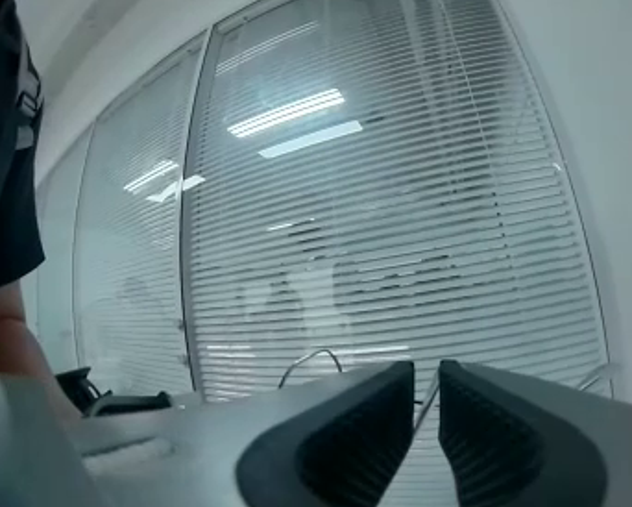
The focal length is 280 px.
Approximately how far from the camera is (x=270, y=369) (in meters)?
0.563

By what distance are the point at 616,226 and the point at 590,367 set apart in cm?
23.5

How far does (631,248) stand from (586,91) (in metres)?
0.298

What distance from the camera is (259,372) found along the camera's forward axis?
0.574m

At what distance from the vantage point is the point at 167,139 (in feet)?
2.582

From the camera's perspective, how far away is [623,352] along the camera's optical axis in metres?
0.255

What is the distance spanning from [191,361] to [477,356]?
0.618 meters

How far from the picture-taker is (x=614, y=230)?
268 mm

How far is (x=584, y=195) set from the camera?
28.9 centimetres

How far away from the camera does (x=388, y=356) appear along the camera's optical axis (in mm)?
441

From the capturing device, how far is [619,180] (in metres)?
0.259

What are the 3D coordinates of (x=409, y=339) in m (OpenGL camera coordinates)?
(0.142, -0.142, -0.427)

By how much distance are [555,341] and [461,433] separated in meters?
0.384

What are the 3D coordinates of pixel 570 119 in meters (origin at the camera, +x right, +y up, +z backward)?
(0.405, 0.223, -0.296)

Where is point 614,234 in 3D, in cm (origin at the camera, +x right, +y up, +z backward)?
(45.1, 1.6, -26.8)

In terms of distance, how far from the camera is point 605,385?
0.264 meters
